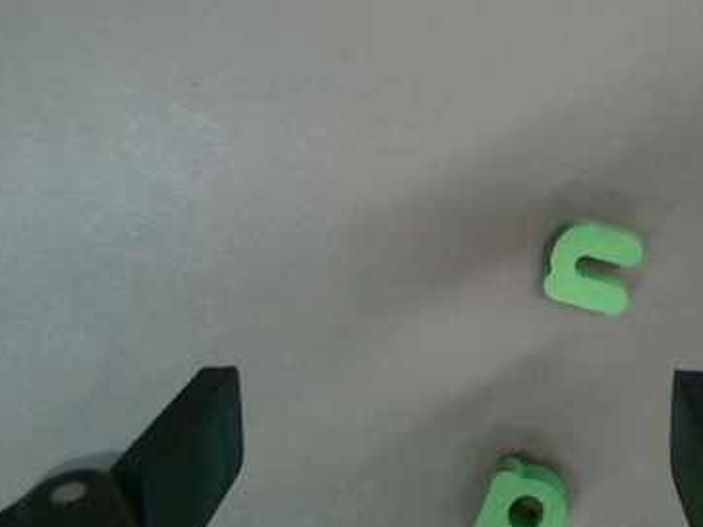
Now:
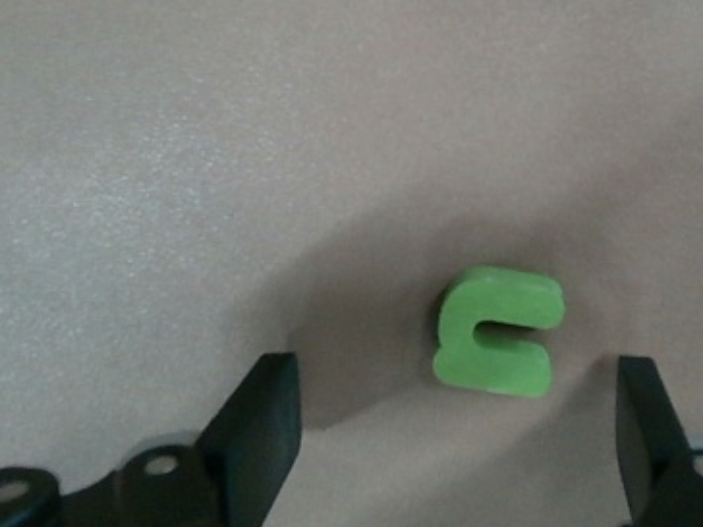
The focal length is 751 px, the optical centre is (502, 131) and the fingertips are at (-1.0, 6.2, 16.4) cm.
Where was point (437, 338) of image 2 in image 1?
[548, 265]
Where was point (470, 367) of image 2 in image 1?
[568, 288]
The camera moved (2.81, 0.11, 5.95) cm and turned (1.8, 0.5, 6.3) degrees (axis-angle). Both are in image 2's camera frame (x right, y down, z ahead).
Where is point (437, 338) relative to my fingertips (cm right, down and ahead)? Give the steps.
Match in image 1: (548, 265)
Lens distortion: small
Corrected for the turn = (548, 265) rotated by (-1.8, -0.5, -6.3) degrees = (557, 284)
Shift in x = 557 − 437 = 120 px
Pixels from centre = 557 − 502 = 55 px
Depth = (focal length × move right − pixels from centre × move ahead) / shift = (751 × 2.81 − 55 × 5.95) / 120 = (2110.31 − 327.25) / 120 = 1783.06 / 120 = 14.9 cm
Right of the camera = (x − centre x) × depth / focal length = (437 − 502) × 14.9 / 751 = -1.3 cm
Down from the camera = (y − centre y) × depth / focal length = (338 − 131) × 14.9 / 751 = 4.1 cm
From the fingertips = (right, down, depth) − fingertips = (-1.3, 4.1, 14.9) − (-1.0, 6.2, 16.4) = (-0.3, -2.1, -1.5) cm
Between the fingers? no
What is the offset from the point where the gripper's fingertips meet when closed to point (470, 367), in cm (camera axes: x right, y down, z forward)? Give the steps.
Match in image 1: (568, 288)
Lens distortion: small
Corrected for the turn = (568, 288) rotated by (-1.8, -0.5, -6.3) degrees = (580, 305)
Shift in x = 580 − 470 = 110 px
Pixels from centre = 580 − 502 = 78 px
Depth = (focal length × move right − pixels from centre × move ahead) / shift = (751 × 2.81 − 78 × 5.95) / 110 = (2110.31 − 464.1) / 110 = 1646.21 / 110 = 15.0 cm
Right of the camera = (x − centre x) × depth / focal length = (470 − 502) × 15.0 / 751 = -0.6 cm
Down from the camera = (y − centre y) × depth / focal length = (367 − 131) × 15.0 / 751 = 4.7 cm
From the fingertips = (right, down, depth) − fingertips = (-0.6, 4.7, 15.0) − (-1.0, 6.2, 16.4) = (0.4, -1.5, -1.4) cm
Between the fingers? maybe
